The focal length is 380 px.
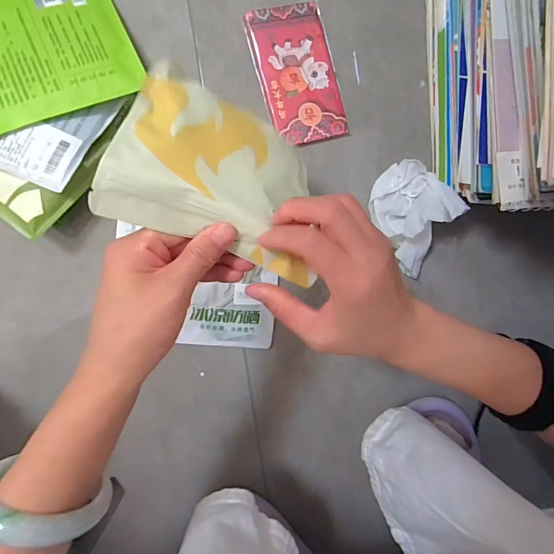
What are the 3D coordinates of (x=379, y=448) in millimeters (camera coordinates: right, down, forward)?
(103, 164, 384)

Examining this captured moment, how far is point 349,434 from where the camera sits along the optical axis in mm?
518

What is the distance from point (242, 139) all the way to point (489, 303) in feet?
1.40

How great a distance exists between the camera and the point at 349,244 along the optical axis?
232 mm

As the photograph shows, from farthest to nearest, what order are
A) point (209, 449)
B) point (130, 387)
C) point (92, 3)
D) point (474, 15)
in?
1. point (209, 449)
2. point (92, 3)
3. point (474, 15)
4. point (130, 387)

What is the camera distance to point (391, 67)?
1.527ft

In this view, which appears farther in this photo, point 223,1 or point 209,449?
point 209,449

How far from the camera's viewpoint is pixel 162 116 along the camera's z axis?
0.27 metres

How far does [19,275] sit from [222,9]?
0.39 meters

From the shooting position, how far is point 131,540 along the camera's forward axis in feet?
1.74

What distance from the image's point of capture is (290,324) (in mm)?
260

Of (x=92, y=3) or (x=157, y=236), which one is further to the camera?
(x=92, y=3)

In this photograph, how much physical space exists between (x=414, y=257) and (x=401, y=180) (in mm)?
103

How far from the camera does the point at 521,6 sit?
0.30 meters

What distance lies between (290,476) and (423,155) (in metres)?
0.46

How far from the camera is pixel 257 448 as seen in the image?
52.5 cm

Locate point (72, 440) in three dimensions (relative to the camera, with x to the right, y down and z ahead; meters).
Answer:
(-0.105, 0.084, 0.235)

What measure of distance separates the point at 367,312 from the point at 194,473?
39.1 cm

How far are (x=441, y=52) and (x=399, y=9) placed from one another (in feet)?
0.28

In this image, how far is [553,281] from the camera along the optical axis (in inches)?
20.45

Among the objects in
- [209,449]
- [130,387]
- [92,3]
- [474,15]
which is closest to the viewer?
[130,387]

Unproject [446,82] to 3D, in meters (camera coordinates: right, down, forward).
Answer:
(0.213, -0.245, 0.431)

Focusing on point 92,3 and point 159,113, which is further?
point 92,3
